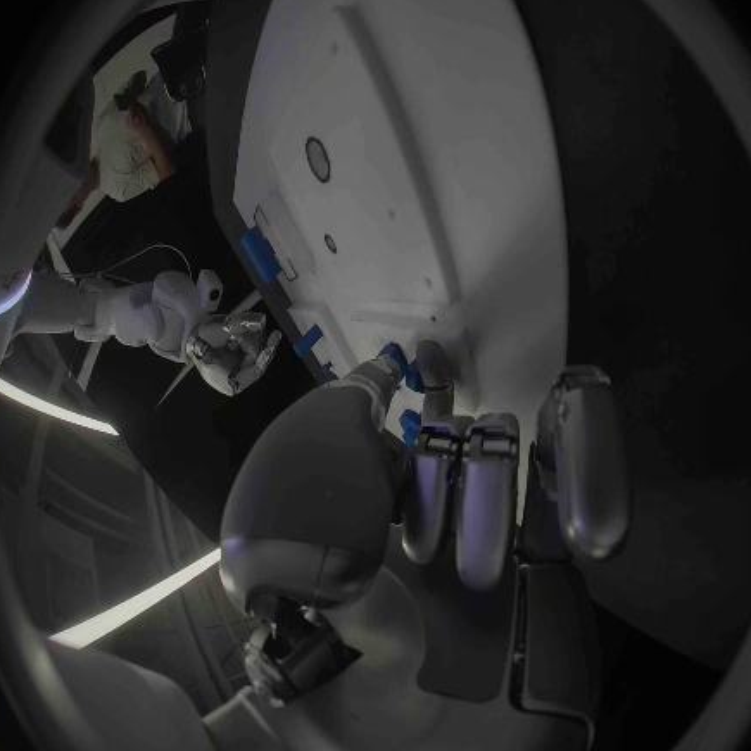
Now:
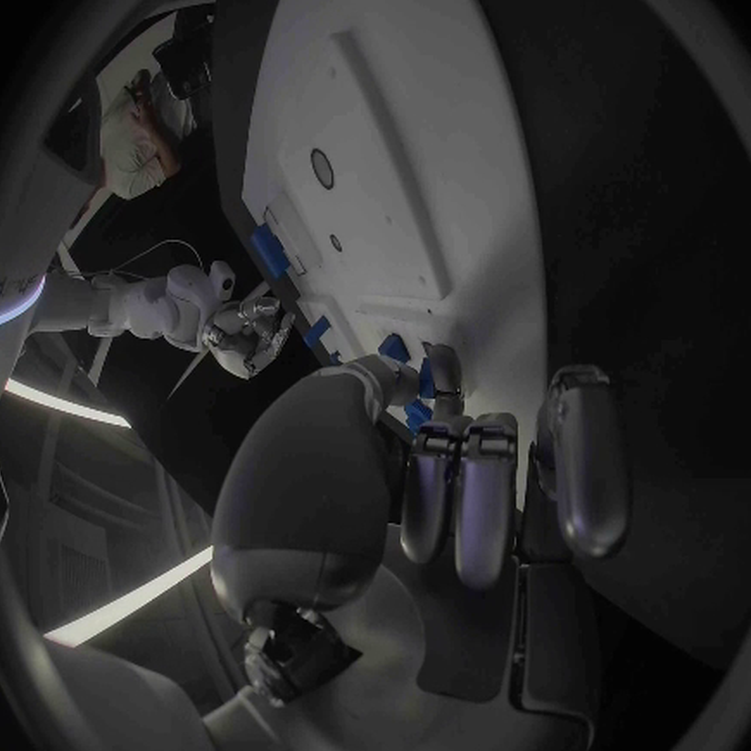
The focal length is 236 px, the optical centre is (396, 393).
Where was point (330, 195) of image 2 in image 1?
[326, 189]
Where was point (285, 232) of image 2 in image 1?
[277, 234]
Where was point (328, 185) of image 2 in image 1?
[324, 178]
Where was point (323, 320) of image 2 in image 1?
[315, 329]
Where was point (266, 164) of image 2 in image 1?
[258, 162]
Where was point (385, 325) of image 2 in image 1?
[383, 333]
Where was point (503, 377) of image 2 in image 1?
[514, 390]
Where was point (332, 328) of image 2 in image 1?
[324, 338]
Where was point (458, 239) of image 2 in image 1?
[471, 236]
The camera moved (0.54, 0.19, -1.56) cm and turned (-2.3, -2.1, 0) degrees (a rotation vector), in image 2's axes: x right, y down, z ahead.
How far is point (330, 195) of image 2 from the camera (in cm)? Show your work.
In image 1: (326, 189)
Lens distortion: too large to triangulate
Depth ~ 13.0 cm
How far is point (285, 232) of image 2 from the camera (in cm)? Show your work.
In image 1: (277, 234)
Lens distortion: too large to triangulate
Depth ~ 19.7 cm
